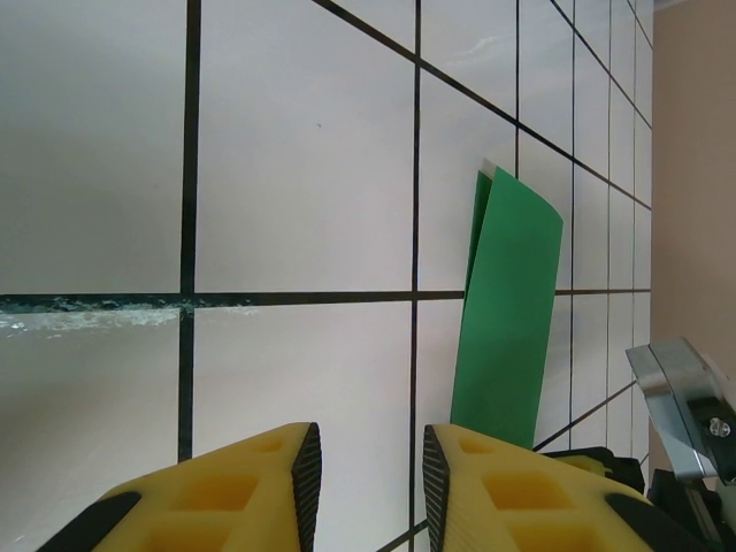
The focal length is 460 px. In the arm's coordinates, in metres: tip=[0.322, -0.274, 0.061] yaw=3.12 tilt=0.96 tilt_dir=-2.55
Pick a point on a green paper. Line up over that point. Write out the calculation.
Green paper: at (518, 227)
Going straight down, the gripper lands at: (230, 403)
Error right in the image ≈ 0.181 m
Error up in the image ≈ 0.069 m
Image right, in the arm's axes = (cos(yaw), sin(yaw)) = (cos(3.12), sin(3.12)) = (-1.000, 0.022)
Image up, in the arm's axes = (-sin(yaw), cos(yaw)) = (-0.022, -1.000)
Move = error right × image right + error up × image up = 0.181 × (-1.000, 0.022) + 0.069 × (-0.022, -1.000) = (-0.183, -0.065) m
Goal = tip + move = (0.322, -0.274) + (-0.183, -0.065) = (0.139, -0.339) m
Distance to move = √((-0.183)² + (-0.065)²) = 0.194 m
Lined up to begin with (within 0.02 m)? 0.194 ≥ 0.02, so no
